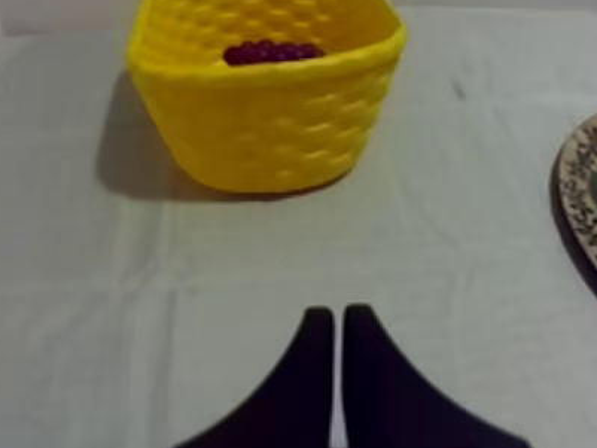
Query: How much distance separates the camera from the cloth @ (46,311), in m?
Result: 0.351 m
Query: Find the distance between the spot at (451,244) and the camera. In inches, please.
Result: 15.2 in
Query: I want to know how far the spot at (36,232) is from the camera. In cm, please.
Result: 40.4 cm
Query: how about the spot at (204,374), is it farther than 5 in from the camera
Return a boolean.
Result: true
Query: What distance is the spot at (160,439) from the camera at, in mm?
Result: 289 mm
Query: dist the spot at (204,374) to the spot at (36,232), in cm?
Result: 18.5 cm
